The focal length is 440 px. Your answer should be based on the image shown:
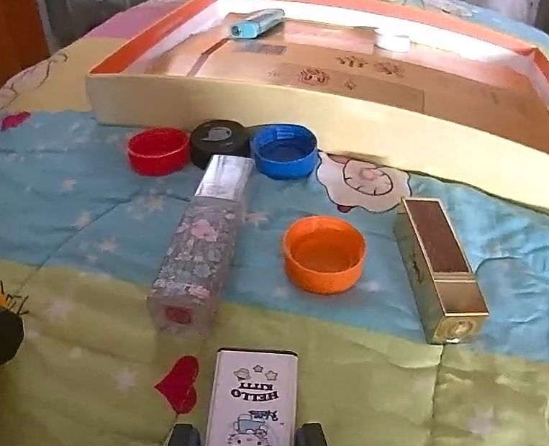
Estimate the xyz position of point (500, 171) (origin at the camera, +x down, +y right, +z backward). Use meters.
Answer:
(-0.031, 0.111, -0.201)

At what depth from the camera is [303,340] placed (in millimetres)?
143

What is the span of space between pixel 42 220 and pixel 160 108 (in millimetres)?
87

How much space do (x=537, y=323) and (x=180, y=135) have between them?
0.597 feet

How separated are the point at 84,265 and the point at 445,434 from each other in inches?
5.77

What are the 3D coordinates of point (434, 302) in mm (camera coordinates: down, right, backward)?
(25, 54, -142)

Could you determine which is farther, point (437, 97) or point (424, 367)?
point (437, 97)

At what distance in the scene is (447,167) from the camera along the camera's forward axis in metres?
0.210

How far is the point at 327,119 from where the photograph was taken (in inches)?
8.36

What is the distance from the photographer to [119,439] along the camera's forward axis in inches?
4.54

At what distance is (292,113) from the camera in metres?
0.215

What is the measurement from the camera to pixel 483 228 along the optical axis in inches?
7.46

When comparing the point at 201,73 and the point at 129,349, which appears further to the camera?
the point at 201,73

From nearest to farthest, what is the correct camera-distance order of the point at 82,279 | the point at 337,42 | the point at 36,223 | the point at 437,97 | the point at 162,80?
the point at 82,279 < the point at 36,223 < the point at 162,80 < the point at 437,97 < the point at 337,42

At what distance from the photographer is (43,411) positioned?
12.0cm

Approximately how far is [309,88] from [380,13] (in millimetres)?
166

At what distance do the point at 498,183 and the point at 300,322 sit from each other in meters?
0.132

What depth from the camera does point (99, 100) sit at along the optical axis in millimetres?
233

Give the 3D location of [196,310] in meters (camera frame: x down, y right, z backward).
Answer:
(0.027, -0.025, -0.137)

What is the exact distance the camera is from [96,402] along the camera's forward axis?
0.124 metres

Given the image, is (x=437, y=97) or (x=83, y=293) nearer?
(x=83, y=293)

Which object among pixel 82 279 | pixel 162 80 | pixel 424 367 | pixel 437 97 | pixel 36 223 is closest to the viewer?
pixel 424 367

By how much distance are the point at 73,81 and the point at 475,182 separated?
27.0 centimetres
